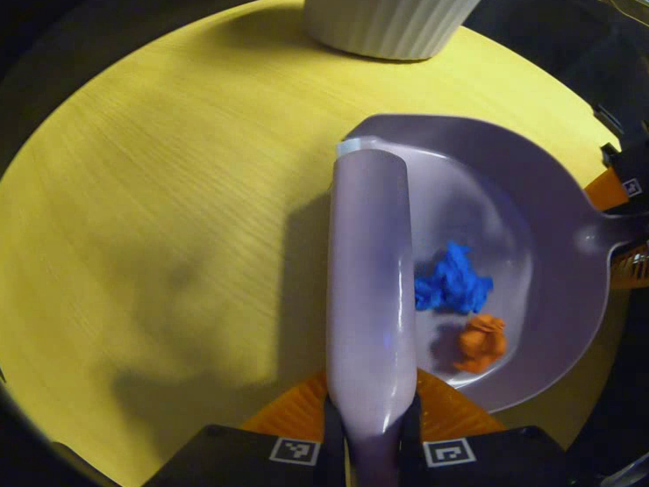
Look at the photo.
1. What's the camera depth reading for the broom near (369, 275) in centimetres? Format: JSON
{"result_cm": 11.2}
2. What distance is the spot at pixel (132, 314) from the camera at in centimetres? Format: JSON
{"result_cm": 15.2}
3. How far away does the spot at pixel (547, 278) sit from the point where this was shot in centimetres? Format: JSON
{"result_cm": 14.8}
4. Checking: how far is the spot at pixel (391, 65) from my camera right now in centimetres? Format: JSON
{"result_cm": 22.3}
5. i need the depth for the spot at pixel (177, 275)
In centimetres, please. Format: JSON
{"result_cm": 16.2}
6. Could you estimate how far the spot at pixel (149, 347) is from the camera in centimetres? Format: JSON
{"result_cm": 14.7}
